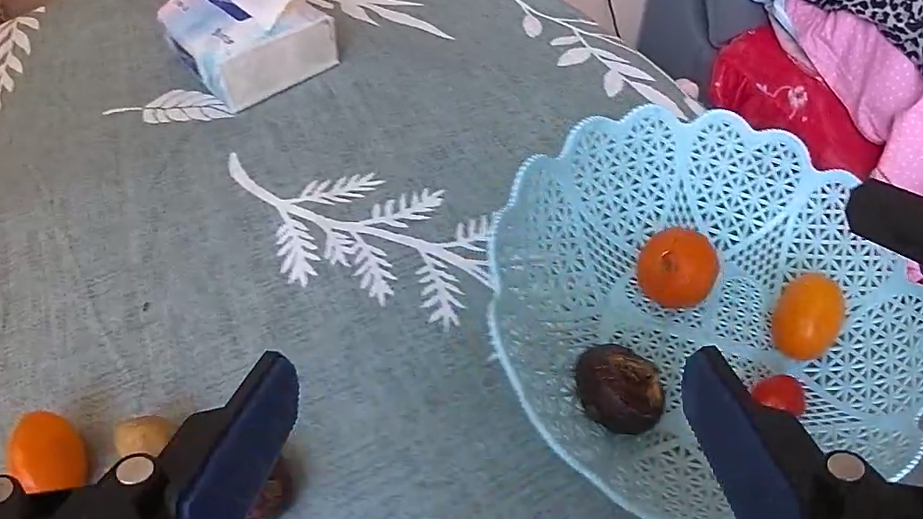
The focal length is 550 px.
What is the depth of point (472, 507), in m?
0.19
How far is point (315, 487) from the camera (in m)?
0.19
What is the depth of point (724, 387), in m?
0.09
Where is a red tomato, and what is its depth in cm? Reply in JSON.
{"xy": [779, 391], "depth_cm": 20.4}
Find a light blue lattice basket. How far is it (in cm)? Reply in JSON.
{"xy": [581, 211], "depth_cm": 26.5}
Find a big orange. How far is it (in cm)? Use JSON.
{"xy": [675, 259], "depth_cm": 24.0}
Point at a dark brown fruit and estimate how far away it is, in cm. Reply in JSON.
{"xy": [616, 383], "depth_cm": 19.8}
